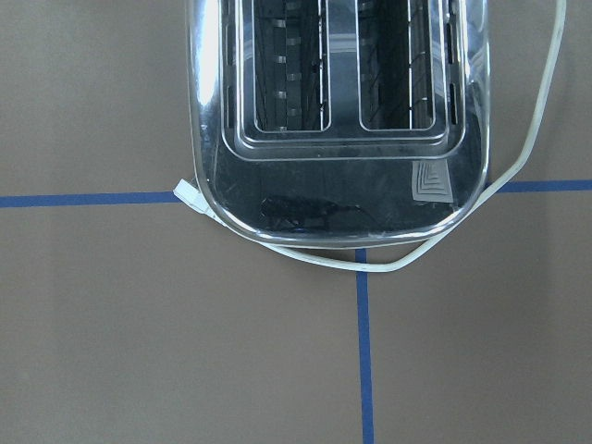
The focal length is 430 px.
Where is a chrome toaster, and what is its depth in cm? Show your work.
Location: (342, 111)
Opposite edges: (192, 135), (489, 135)
Size in pixels = 489 - 192 = 297 px
Physical size ≈ 15.3 cm
Distance = focal length * physical size / size in pixels = 430 * 15.3 / 297 = 22.2 cm
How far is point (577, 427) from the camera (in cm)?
39.8
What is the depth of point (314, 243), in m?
0.223
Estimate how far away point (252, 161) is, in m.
0.217
